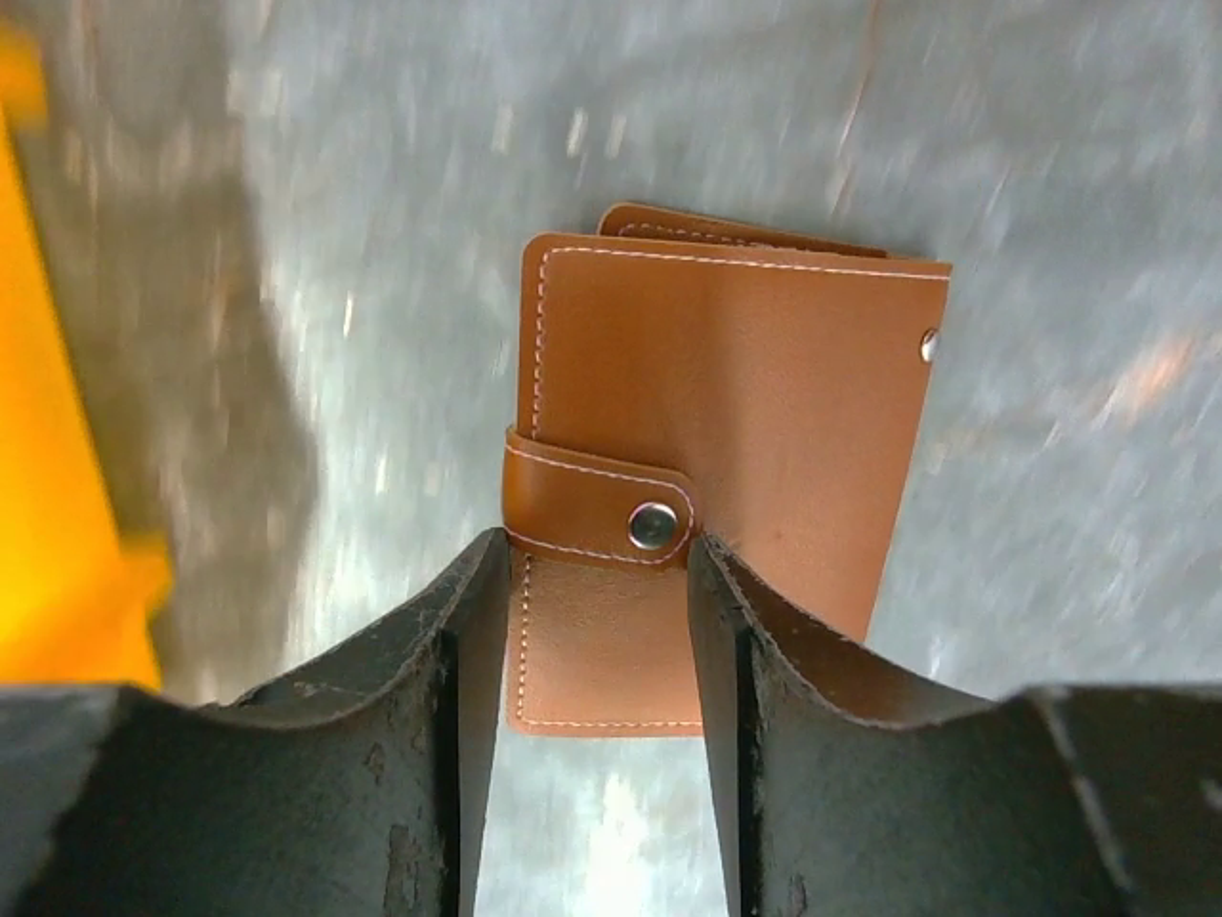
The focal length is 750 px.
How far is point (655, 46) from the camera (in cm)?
13.5
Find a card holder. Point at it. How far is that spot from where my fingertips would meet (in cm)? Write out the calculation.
Where the fingertips would meet: pixel (597, 549), depth: about 14.9 cm
Card holder: pixel (722, 377), depth: about 13.8 cm
Forward = object depth - fingertip depth = 13.8 - 14.9 = -1.1 cm
Right of the fingertips: about 2.3 cm
Down from the fingertips: about -3.3 cm
Straight-line distance = sqrt(forward^2 + right^2 + down^2) = sqrt((-1.1)^2 + 2.3^2 + (-3.3)^2) = 4.2 cm
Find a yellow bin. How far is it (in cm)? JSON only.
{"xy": [83, 591], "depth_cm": 12.9}
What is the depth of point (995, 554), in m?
0.174
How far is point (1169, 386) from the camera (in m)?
0.165
